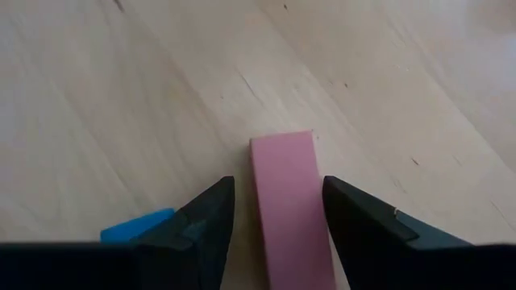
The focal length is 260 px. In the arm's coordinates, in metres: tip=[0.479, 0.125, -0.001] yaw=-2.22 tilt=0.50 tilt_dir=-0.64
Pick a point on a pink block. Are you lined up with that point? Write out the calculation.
Pink block: at (288, 205)
Where the gripper would land: (282, 189)
Gap right in the image: about 0.001 m
Gap up in the image: about -0.005 m
Image right, in the arm's axes = (cos(yaw), sin(yaw)) = (cos(-2.22), sin(-2.22)) = (-0.605, -0.797)
Image up, in the arm's axes = (-sin(yaw), cos(yaw)) = (0.797, -0.605)
Move = gap right * image right + gap up * image up = 0.001 * (-0.605, -0.797) + (-0.005) * (0.797, -0.605) = (-0.005, 0.002) m
Target = tip + move = (0.479, 0.125) + (-0.005, 0.002) = (0.474, 0.127) m
Length of the move = sqrt((-0.005)^2 + 0.002^2) = 0.005 m
Lined up (within 0.02 m)? 0.005 < 0.02, so yes
